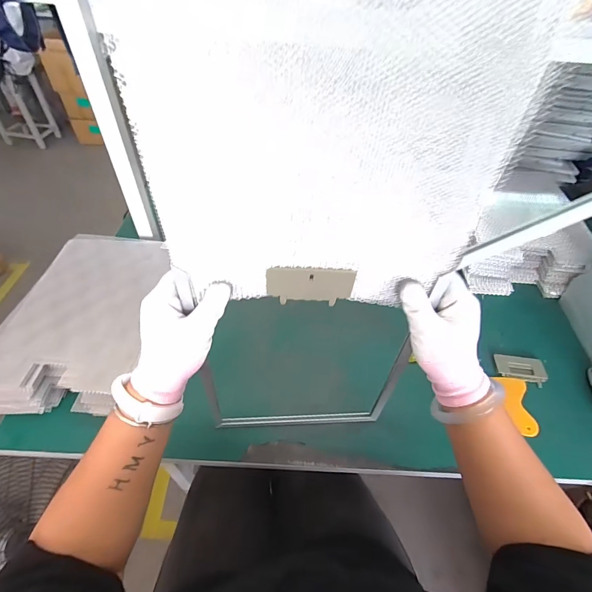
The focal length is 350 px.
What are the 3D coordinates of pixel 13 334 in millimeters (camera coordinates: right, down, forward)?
(-449, 61, 550)

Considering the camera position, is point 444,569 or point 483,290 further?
point 444,569

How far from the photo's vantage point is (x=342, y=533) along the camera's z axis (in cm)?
60.4

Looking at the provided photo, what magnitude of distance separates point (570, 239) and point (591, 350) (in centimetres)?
22.2

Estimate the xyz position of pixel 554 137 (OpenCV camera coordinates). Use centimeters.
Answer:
(73.8, -45.3, 98.8)

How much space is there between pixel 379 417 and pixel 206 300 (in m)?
0.377

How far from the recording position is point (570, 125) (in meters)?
0.955

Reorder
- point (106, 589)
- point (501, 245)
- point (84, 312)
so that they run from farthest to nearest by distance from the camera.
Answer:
point (84, 312) > point (106, 589) > point (501, 245)

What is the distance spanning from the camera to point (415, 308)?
0.332 meters

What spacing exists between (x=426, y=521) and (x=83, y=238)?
1231mm

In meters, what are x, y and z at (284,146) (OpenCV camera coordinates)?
(-0.025, -0.320, 0.743)

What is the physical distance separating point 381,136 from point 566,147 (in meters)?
0.689

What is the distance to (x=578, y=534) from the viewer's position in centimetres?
32.0

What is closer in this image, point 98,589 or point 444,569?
point 98,589

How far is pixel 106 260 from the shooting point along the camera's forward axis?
663 mm

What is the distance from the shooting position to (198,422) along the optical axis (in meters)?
0.525

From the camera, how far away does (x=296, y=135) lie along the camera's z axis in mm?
734

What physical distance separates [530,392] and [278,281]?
0.541m

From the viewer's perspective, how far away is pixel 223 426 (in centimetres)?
53.8

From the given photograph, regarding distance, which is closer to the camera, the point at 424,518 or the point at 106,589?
the point at 106,589

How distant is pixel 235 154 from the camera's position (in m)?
0.719

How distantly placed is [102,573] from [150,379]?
0.611 ft

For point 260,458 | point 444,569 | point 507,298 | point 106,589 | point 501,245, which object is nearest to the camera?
point 501,245
